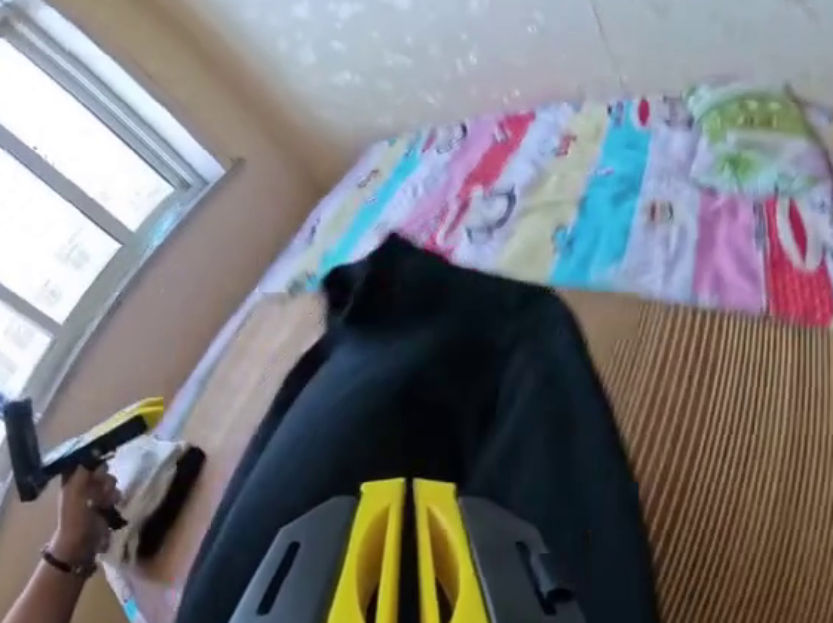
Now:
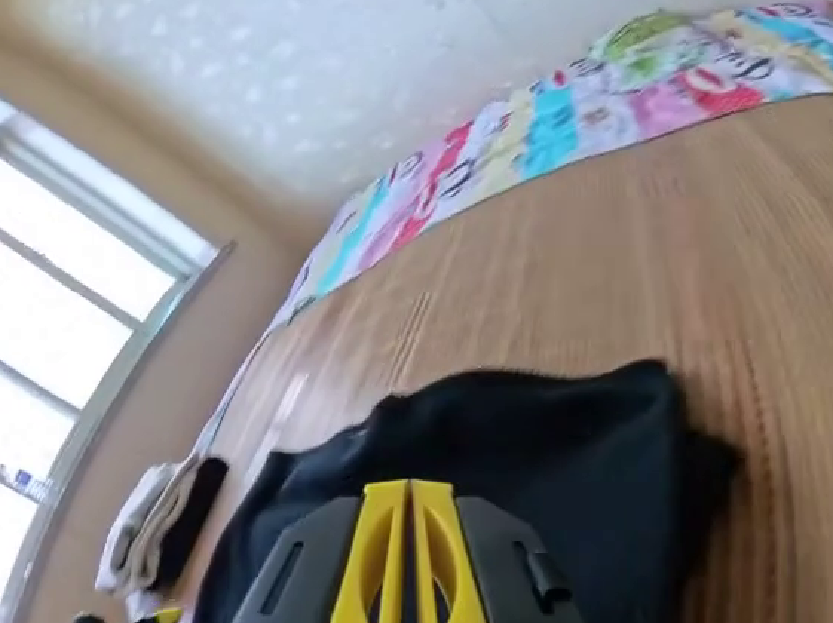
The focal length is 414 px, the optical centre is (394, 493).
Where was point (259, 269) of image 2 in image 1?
[269, 192]
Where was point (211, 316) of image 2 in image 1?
[209, 239]
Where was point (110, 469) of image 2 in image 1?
[84, 397]
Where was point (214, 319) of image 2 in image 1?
[212, 243]
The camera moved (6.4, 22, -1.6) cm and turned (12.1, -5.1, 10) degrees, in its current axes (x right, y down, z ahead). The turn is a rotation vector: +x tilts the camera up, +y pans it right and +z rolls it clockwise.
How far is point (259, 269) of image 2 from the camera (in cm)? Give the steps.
In image 1: (269, 192)
Lens distortion: too large to triangulate
Estimated depth ≈ 177.9 cm
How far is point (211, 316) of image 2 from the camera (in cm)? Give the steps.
In image 1: (209, 239)
Lens distortion: too large to triangulate
Estimated depth ≈ 166.0 cm
